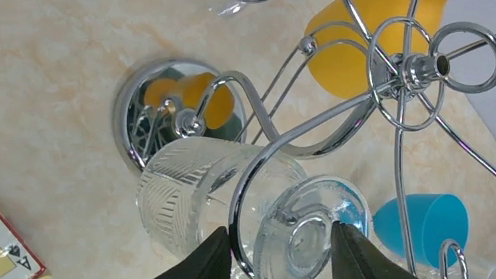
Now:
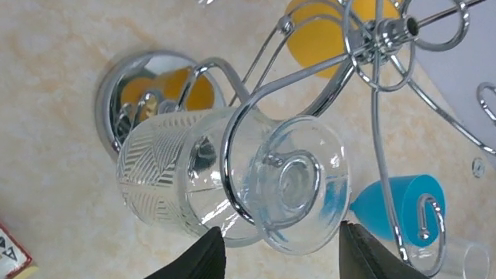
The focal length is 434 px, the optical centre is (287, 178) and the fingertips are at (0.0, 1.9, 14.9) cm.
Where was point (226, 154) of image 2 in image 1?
[237, 205]
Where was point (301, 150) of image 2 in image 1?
[318, 204]
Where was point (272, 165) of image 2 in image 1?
[284, 223]
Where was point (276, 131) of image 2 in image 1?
[292, 188]
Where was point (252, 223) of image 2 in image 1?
out of view
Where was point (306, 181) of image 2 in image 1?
[321, 240]
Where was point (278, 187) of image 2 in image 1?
[288, 245]
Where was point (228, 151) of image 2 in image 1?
[240, 202]
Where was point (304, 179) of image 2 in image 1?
[319, 238]
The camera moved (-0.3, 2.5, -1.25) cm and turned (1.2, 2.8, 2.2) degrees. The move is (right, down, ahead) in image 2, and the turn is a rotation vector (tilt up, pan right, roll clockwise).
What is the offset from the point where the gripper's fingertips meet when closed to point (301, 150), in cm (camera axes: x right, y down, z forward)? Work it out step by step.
Match in image 1: (318, 204)
Lens distortion: small
Without the rotation = (318, 204) rotated by (-1.2, -2.8, -2.2) degrees = (298, 212)
Shift in y = 212 - 150 = 62 px
Pixels from centre = 212 - 178 = 34 px
Depth = (focal length * move down - pixels from centre * move ahead) / shift = (434 * 2.5 - 34 * (-1.25)) / 62 = (1085 - (-42.5)) / 62 = 1127.5 / 62 = 18.2 cm
Right of the camera = (x - centre x) * depth / focal length = (301 - 287) * 18.2 / 434 = 0.6 cm
Down from the camera = (y - centre y) * depth / focal length = (150 - 178) * 18.2 / 434 = -1.2 cm
Offset = (right, down, depth) - fingertips = (0.6, -1.2, 18.2) - (0.0, 1.9, 14.9) = (0.6, -3.1, 3.3) cm
Would closing now pinch that exact spot? no
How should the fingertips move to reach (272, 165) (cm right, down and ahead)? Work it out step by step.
Match in image 1: (284, 223)
Lens distortion: small
Without the rotation = (284, 223) rotated by (-1.2, -2.8, -2.2) degrees = (265, 233)
Shift in y = 233 - 165 = 68 px
Pixels from centre = 233 - 178 = 55 px
Depth = (focal length * move down - pixels from centre * move ahead) / shift = (434 * 2.5 - 55 * (-1.25)) / 68 = (1085 - (-68.75)) / 68 = 1153.75 / 68 = 17.0 cm
Right of the camera = (x - centre x) * depth / focal length = (272 - 287) * 17.0 / 434 = -0.6 cm
Down from the camera = (y - centre y) * depth / focal length = (165 - 178) * 17.0 / 434 = -0.5 cm
Offset = (right, down, depth) - fingertips = (-0.6, -0.5, 17.0) - (0.0, 1.9, 14.9) = (-0.6, -2.4, 2.1) cm
Would closing now pinch that exact spot? no
